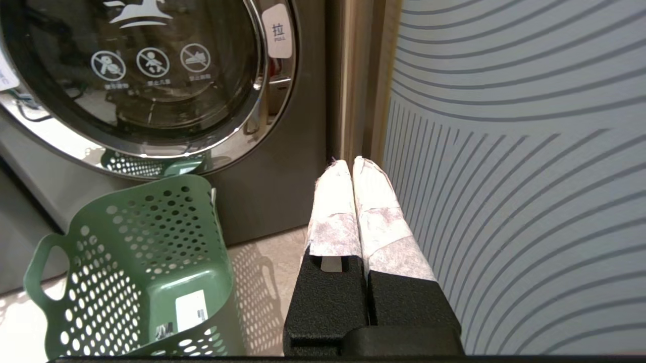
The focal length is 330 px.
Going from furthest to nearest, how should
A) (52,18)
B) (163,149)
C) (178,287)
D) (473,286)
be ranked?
(178,287) > (163,149) > (52,18) > (473,286)

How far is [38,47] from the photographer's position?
0.531 metres

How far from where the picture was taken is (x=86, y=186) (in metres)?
0.707

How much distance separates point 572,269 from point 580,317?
0.035m

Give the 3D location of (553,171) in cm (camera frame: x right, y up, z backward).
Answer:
(14.2, 0.6, -19.9)

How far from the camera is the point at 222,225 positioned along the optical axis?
89.1 centimetres

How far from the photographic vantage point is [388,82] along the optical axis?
370 millimetres

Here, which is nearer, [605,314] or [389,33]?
[605,314]

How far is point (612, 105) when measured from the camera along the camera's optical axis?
16.2 centimetres

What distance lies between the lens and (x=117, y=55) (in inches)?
22.50

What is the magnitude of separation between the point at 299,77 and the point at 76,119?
0.432 metres

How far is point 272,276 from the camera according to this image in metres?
0.879

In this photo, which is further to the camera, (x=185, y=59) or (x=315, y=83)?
(x=315, y=83)

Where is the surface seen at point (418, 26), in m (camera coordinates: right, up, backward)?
(0.087, 0.141, -0.294)

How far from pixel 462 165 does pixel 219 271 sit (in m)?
0.773

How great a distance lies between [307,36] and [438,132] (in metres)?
0.455

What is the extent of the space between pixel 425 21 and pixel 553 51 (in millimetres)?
130

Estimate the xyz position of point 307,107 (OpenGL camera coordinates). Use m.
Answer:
(-0.034, 0.172, -0.759)

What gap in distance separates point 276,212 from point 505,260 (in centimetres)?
72.5

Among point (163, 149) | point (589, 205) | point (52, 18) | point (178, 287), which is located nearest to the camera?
point (589, 205)

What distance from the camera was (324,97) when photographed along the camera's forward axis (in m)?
0.768

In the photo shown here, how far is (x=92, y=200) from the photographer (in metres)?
0.675
